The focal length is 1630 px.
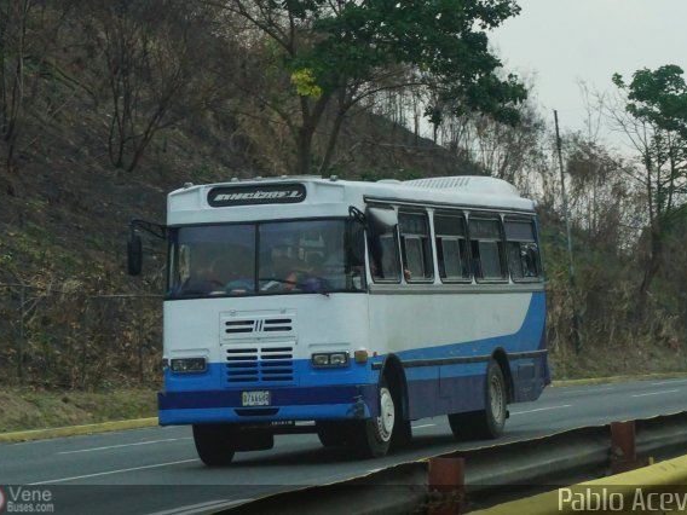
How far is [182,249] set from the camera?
1856 centimetres

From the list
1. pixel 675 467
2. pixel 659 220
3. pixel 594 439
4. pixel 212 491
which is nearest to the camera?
pixel 675 467

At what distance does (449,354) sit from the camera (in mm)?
20272

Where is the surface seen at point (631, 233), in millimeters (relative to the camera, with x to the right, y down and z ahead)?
(12523, -1024, 70722)

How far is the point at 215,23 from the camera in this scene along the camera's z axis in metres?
42.4

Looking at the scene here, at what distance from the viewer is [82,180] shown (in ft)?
134

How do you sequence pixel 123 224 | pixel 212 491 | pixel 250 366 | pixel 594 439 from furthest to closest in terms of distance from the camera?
pixel 123 224 → pixel 250 366 → pixel 212 491 → pixel 594 439

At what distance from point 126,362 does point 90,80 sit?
15214 mm

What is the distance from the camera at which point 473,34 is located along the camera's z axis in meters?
37.8

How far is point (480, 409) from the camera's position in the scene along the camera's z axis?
2094 centimetres

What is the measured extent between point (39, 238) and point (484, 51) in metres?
11.1

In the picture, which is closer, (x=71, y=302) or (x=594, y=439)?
(x=594, y=439)

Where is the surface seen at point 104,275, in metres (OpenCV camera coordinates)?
(-5.24, 0.38, 35.82)

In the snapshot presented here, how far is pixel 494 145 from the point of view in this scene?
67.0 metres

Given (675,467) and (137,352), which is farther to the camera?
(137,352)

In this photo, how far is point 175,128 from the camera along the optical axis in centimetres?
4945

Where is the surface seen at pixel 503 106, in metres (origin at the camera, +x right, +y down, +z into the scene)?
(3.76, -3.54, 38.29)

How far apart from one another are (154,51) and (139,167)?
13.6 ft

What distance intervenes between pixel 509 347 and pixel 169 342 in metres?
5.91

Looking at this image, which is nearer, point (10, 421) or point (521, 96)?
point (10, 421)

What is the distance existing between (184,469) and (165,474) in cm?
76

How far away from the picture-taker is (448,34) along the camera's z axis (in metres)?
37.0

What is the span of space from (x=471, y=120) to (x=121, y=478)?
51.0 metres
